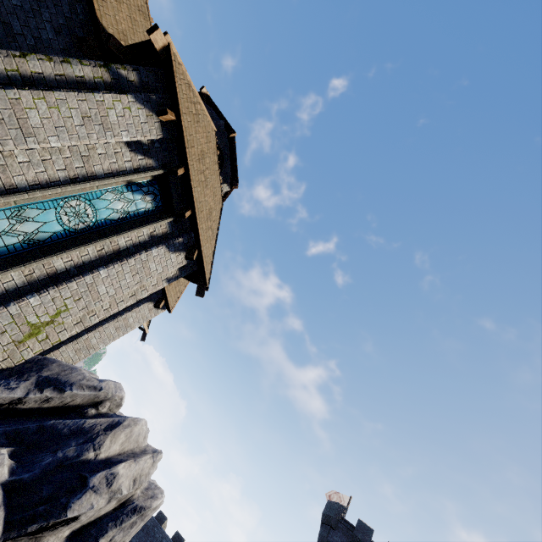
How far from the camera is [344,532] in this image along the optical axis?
23.0 m

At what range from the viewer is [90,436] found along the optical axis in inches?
260

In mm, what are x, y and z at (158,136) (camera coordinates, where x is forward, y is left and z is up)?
(7188, 2976, 3560)

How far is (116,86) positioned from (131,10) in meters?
5.55

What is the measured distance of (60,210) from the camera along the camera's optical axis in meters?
6.22

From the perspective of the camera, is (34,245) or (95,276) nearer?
(34,245)

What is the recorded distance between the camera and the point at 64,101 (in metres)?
5.44

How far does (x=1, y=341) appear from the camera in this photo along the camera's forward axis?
18.7 ft

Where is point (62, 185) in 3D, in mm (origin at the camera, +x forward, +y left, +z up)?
(5902, 4547, 1854)

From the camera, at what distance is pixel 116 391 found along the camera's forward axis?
25.1 feet

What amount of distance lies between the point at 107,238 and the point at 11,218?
1.82 meters

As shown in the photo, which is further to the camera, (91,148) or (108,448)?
(108,448)

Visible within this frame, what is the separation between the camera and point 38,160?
553 centimetres

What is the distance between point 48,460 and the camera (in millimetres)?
5777

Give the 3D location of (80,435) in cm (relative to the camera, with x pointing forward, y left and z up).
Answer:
(649, 455, -395)

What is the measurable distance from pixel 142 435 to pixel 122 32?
12528 mm

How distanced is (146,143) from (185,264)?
3872 mm

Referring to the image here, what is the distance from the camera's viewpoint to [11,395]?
19.2 ft

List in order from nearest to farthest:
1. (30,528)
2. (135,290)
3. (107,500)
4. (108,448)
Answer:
1. (30,528)
2. (107,500)
3. (108,448)
4. (135,290)

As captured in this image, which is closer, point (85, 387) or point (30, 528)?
point (30, 528)

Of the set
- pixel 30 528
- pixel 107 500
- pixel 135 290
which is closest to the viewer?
pixel 30 528

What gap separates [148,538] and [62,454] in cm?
2954

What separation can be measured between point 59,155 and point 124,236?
7.53 feet
